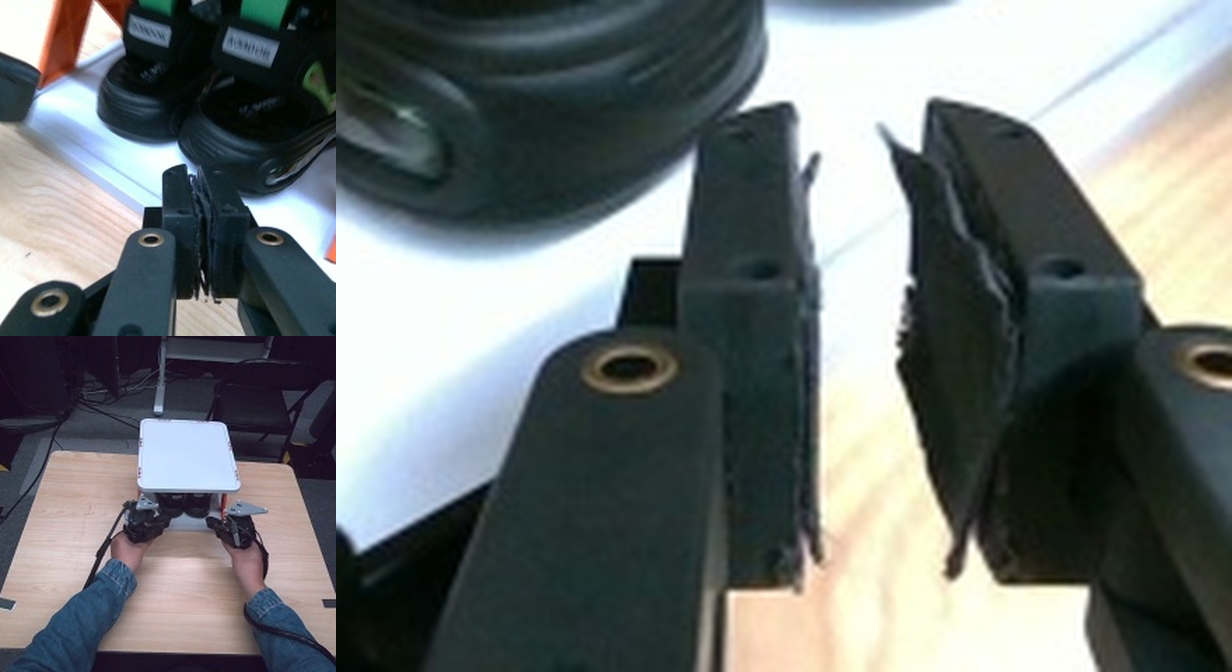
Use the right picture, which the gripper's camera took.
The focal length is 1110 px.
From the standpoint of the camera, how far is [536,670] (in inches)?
2.09

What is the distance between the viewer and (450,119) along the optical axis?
13.6 cm

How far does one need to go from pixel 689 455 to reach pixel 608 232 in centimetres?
10.0

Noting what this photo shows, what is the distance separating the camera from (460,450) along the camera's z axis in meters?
0.140

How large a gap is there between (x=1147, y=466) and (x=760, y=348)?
0.027 meters

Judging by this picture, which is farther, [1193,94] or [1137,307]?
[1193,94]

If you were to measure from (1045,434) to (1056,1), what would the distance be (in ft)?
0.480

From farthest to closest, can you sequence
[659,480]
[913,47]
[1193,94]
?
[1193,94], [913,47], [659,480]

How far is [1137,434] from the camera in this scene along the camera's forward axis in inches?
2.92

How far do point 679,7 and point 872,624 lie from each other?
0.086 metres

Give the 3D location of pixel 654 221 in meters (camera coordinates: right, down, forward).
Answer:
(-0.019, -0.017, 0.164)

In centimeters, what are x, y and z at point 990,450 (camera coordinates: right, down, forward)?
(1.6, 0.9, 8.5)

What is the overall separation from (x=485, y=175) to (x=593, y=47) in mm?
22

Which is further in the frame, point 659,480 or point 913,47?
point 913,47

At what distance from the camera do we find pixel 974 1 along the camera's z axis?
203mm

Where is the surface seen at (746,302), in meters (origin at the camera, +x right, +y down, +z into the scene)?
(-0.003, -0.002, 0.079)

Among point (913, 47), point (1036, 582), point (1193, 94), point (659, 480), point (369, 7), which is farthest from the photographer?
point (1193, 94)

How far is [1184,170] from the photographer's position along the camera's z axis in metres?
0.203

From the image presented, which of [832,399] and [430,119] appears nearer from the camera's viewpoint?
[430,119]

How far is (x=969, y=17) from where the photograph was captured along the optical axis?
0.200 metres

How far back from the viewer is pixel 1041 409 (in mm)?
82

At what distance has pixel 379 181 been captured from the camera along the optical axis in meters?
0.148
